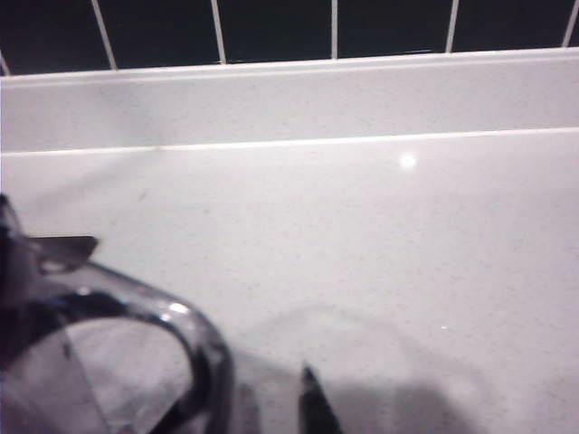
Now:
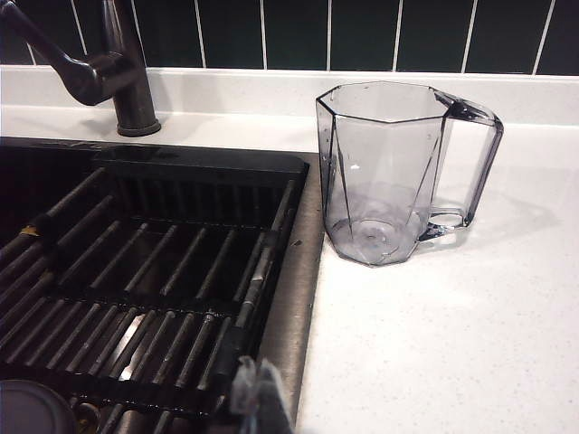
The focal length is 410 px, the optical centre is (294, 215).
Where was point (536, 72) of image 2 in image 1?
[451, 49]
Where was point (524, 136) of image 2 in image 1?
[439, 156]
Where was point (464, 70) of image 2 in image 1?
[337, 55]
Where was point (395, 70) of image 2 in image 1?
[227, 60]
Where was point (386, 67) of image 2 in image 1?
[211, 57]
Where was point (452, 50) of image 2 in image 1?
[312, 21]
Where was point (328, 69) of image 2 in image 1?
[116, 66]
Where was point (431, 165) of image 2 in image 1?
out of view
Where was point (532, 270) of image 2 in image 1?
out of view
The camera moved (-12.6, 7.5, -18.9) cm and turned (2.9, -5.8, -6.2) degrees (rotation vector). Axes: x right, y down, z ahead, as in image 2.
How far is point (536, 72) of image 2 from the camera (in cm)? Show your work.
Same point in image 1: (451, 49)
Lens distortion: small
Without the rotation = (451, 49) rotated by (-2.9, 5.8, 6.2) degrees = (514, 86)
Parallax in x = 514 − 536 = -22 px
Pixels from centre = 514 − 294 = 220 px
Depth = (focal length × move right − pixels from centre × move ahead) / parallax = (410 × (-12.6) − 220 × (-18.9)) / (-22) = (-5166 − (-4158)) / (-22) = -1008 / (-22) = 45.8 cm
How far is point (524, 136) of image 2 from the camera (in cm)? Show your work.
Same point in image 1: (439, 156)
Lens distortion: small
Without the rotation = (439, 156) rotated by (-2.9, 5.8, 6.2) degrees = (491, 194)
Parallax in y = 194 − 136 = 58 px
Pixels from centre = 194 − 215 = -21 px
Depth = (focal length × move down − pixels from centre × move ahead) / parallax = (410 × 7.5 − (-21) × (-18.9)) / 58 = (3075 − 396.9) / 58 = 2678.1 / 58 = 46.2 cm
